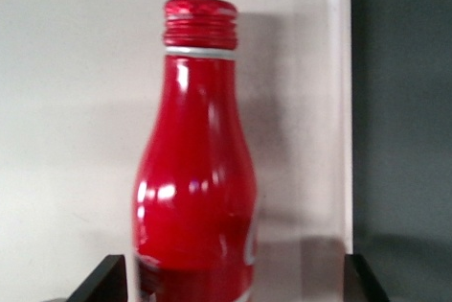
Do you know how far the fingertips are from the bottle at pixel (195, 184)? About 39 mm
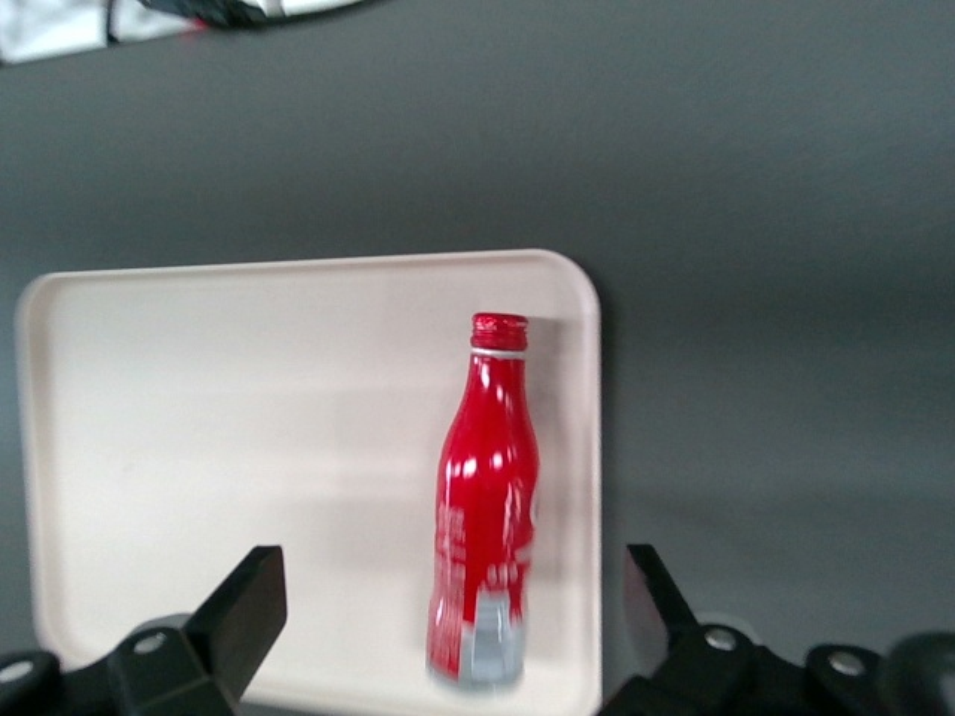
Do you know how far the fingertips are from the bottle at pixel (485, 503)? About 125 mm
